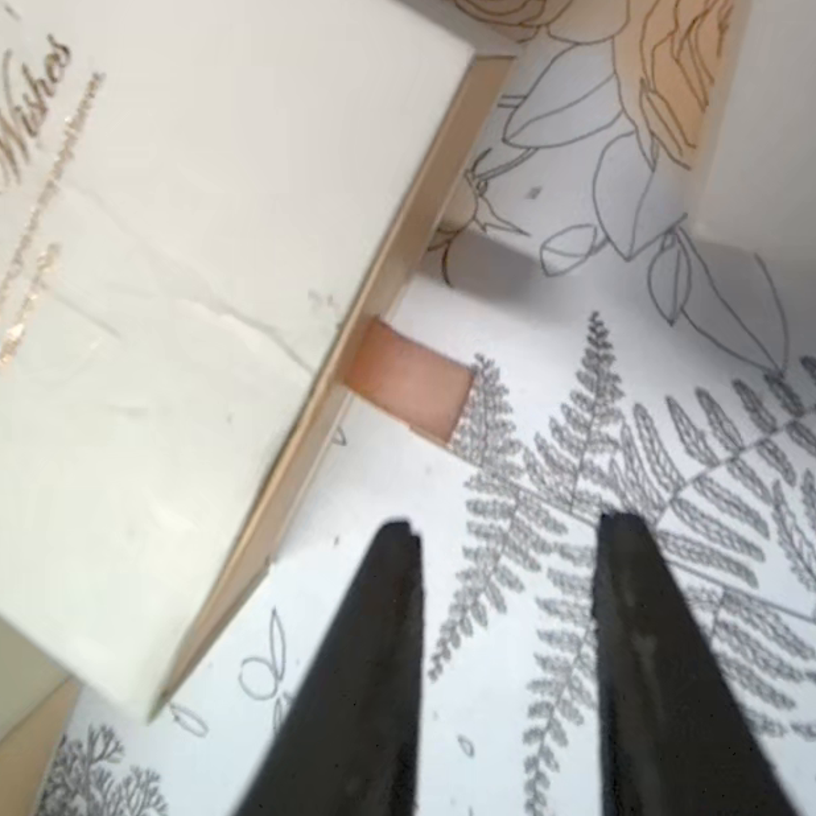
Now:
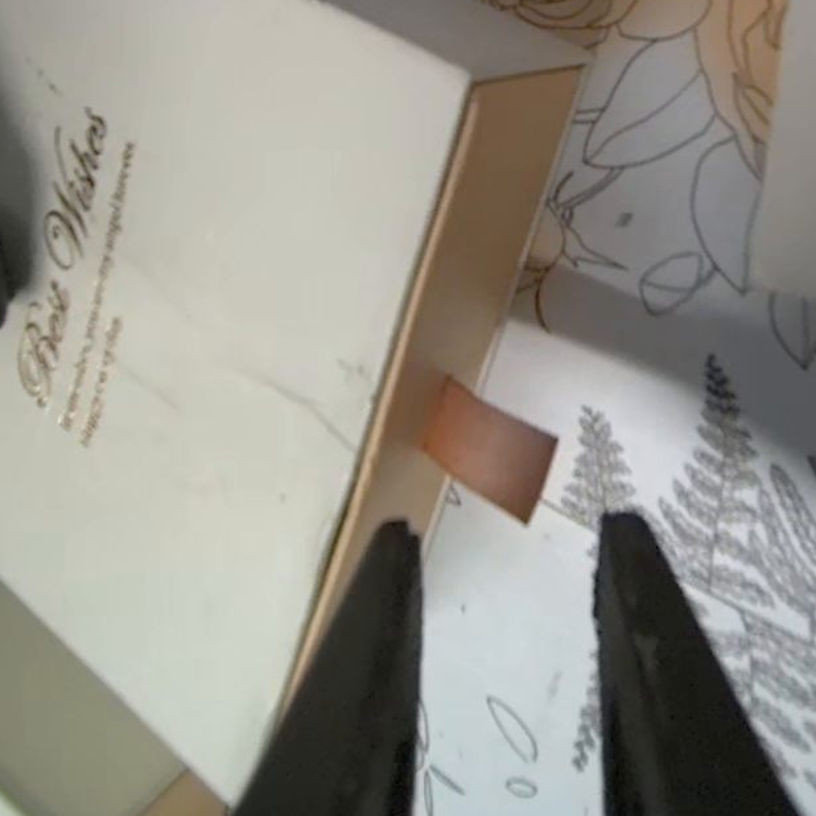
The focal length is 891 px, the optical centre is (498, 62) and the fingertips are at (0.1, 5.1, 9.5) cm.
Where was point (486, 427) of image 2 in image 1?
[409, 361]
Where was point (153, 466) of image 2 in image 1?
[78, 391]
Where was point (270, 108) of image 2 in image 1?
[265, 58]
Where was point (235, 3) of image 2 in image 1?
out of view
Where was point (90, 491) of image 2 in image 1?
out of view
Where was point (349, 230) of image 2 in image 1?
[333, 177]
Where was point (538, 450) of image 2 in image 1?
[459, 383]
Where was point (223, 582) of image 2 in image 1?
[152, 501]
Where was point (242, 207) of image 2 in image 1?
[221, 147]
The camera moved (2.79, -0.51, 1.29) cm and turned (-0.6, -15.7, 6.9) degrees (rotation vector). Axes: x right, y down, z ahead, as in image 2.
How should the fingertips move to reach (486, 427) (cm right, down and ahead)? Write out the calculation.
Same point in image 1: (409, 361)
Lens distortion: small
Without the rotation = (409, 361) rotated by (0.6, 15.7, -6.9) degrees = (691, 349)
Disparity in x = 691 - 486 = 205 px
Pixels from centre = 691 - 498 = 193 px
Depth = (focal length * move right - pixels from centre * move ahead) / disparity = (891 * 2.79 - 193 * 1.29) / 205 = (2485.89 - 248.97) / 205 = 2236.92 / 205 = 10.9 cm
Right of the camera ~ -0.2 cm
Down from the camera ~ 4.2 cm
Offset = (right, down, depth) - fingertips = (-0.2, 4.2, 10.9) - (0.1, 5.1, 9.5) = (-0.3, -0.9, 1.4) cm
Is that point where the fingertips would close? no
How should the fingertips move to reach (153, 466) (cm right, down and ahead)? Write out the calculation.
Same point in image 1: (78, 391)
Lens distortion: small
Without the rotation = (78, 391) rotated by (0.6, 15.7, -6.9) degrees = (386, 386)
Disparity in x = 386 - 153 = 233 px
Pixels from centre = 386 - 498 = -112 px
Depth = (focal length * move right - pixels from centre * move ahead) / disparity = (891 * 2.79 - (-112) * 1.29) / 233 = (2485.89 - (-144.48)) / 233 = 2630.37 / 233 = 11.3 cm
Right of the camera ~ -4.4 cm
Down from the camera ~ 4.8 cm
Offset = (right, down, depth) - fingertips = (-4.4, 4.8, 11.3) - (0.1, 5.1, 9.5) = (-4.5, -0.3, 1.8) cm
Is that point where the fingertips would close? no
